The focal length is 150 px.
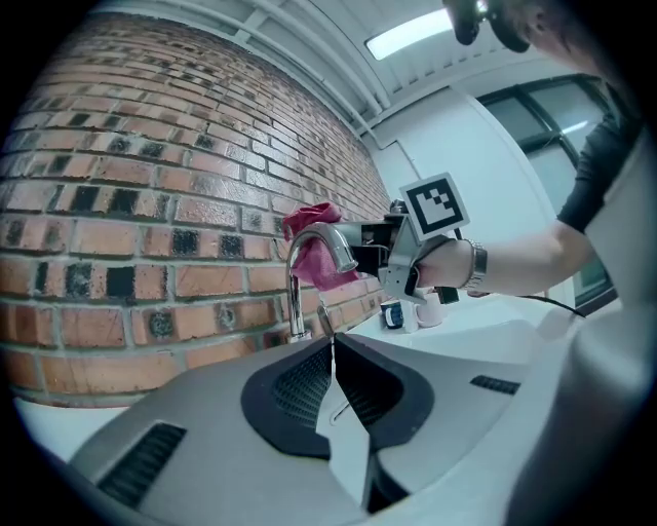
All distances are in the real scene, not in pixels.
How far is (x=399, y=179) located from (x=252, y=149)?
154.1 cm

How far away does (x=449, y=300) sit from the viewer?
25.75 inches

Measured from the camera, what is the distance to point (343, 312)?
0.44 m

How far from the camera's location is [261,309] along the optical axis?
26.5 centimetres

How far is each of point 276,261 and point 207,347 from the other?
20.4 cm

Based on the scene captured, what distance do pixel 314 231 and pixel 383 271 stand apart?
103mm

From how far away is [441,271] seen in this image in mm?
170

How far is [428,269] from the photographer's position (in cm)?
17.7

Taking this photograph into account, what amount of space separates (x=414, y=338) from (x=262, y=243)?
47.0cm

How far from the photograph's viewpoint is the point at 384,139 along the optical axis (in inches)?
58.73

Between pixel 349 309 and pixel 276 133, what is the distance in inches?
25.32

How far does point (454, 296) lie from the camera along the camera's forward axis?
0.65 m

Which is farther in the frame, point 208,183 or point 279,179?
point 279,179

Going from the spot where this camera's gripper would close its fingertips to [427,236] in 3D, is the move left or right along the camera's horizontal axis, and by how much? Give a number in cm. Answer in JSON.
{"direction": "right", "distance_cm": 9.6}

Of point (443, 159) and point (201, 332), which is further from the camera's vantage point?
point (443, 159)

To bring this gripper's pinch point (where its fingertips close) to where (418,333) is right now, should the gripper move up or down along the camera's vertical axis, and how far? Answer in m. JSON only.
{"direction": "down", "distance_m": 0.164}

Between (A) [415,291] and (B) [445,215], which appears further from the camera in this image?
(A) [415,291]

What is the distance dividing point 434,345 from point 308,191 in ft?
1.92

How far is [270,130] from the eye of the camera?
405 millimetres

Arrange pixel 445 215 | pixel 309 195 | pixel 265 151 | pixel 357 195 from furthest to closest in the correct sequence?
pixel 357 195
pixel 309 195
pixel 265 151
pixel 445 215

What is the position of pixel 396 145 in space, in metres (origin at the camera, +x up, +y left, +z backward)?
(1.304, -0.753, -1.411)

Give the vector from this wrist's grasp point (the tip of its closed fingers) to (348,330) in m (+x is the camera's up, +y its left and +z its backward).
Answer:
(-0.150, -0.048, -0.323)

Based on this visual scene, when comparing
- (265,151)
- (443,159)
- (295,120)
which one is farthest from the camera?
(443,159)

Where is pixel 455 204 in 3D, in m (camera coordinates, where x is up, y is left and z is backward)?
(0.062, -0.137, -0.136)

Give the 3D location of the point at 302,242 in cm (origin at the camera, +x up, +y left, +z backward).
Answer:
(2.7, 3.8, -21.6)

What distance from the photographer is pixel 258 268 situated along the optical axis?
0.28 m

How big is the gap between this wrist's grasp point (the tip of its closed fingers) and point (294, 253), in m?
0.15
